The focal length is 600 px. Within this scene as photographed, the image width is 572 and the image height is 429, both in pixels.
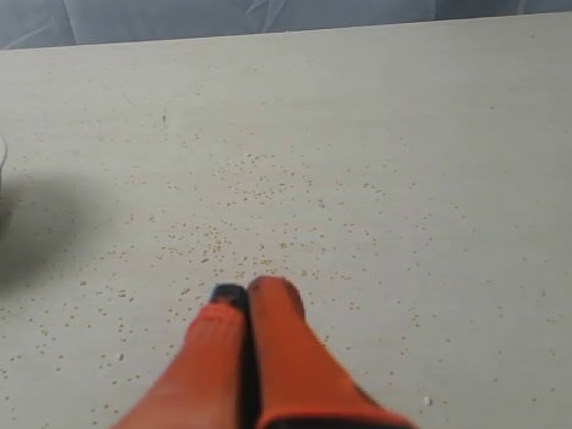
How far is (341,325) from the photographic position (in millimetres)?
340

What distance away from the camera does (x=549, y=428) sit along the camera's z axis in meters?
0.295

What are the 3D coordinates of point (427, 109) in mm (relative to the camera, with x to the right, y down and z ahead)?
(121, -90, 518)

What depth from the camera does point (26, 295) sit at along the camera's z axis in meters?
0.359

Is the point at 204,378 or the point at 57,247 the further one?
the point at 57,247

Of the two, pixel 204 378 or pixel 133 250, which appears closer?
pixel 204 378

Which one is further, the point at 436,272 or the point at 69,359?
the point at 436,272

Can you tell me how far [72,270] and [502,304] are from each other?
10.12 inches

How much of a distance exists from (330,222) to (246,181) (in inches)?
2.99

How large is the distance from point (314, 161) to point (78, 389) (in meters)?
0.238

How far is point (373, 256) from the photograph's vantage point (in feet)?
1.251

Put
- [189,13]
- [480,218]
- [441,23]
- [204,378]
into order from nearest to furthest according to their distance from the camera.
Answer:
1. [204,378]
2. [480,218]
3. [441,23]
4. [189,13]

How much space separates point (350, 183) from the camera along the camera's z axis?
43.9cm

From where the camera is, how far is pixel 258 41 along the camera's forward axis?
25.10 inches

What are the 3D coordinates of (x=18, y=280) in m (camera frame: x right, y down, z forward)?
(-0.167, 0.041, 0.368)

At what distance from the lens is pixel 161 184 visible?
44.2cm

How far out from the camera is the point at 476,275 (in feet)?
1.210

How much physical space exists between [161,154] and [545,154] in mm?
293

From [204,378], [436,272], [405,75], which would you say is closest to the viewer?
[204,378]

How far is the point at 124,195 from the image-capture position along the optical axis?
433mm

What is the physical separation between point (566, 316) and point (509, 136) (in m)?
0.182

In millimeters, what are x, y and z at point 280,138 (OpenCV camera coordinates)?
(-4, -62, 488)

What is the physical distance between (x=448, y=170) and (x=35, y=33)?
0.581 metres
